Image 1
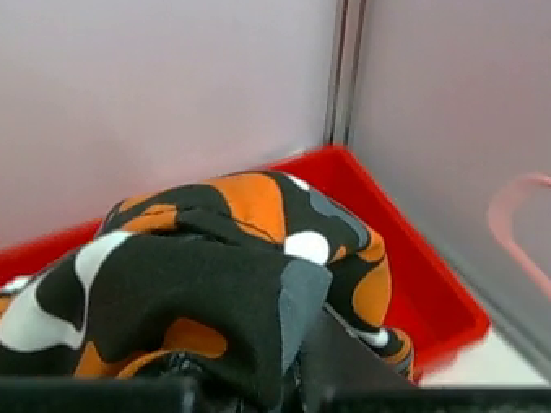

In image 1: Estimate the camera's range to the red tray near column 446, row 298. 0.639 metres
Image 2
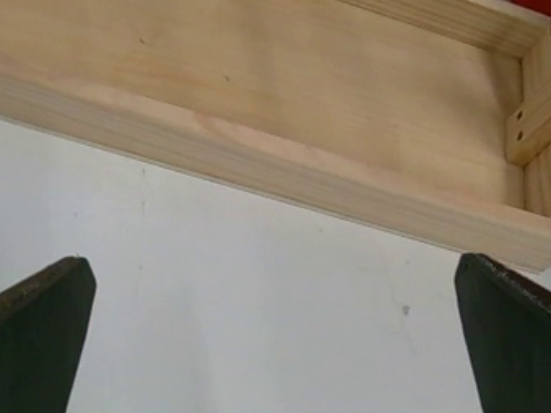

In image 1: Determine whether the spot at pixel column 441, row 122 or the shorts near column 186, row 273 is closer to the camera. the shorts near column 186, row 273
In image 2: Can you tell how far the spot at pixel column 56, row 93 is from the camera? 0.410 metres
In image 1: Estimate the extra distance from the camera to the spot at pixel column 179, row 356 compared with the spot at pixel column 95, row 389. 0.053 metres
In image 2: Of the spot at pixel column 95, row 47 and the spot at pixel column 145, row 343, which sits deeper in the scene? the spot at pixel column 95, row 47
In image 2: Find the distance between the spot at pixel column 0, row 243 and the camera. 0.401 metres
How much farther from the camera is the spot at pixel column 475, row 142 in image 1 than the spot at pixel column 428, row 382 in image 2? 0.262 metres
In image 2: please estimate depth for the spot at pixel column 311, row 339 0.420 metres
